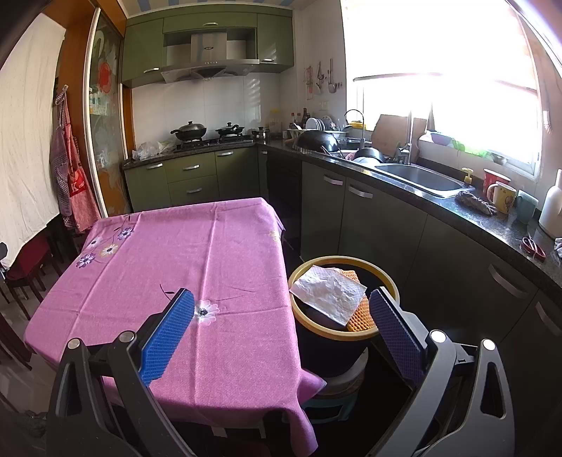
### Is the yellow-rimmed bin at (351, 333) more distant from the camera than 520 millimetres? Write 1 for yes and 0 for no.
0

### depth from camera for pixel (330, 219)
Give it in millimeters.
1026 millimetres

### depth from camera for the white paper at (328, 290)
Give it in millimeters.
396 millimetres

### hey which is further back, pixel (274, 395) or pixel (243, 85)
pixel (243, 85)

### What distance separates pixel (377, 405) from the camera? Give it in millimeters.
596 millimetres

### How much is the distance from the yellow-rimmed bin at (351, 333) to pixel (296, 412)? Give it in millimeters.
166 millimetres

